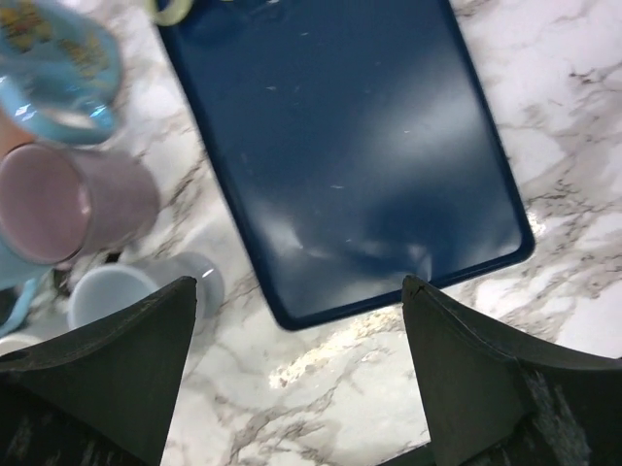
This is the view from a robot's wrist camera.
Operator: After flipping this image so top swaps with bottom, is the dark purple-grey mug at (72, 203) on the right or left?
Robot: left
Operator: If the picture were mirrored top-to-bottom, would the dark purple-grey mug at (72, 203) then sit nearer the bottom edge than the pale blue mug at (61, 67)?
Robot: no
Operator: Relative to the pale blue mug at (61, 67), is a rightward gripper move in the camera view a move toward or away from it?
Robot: away from
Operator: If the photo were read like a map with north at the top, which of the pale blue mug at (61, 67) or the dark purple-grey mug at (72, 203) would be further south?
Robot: the dark purple-grey mug
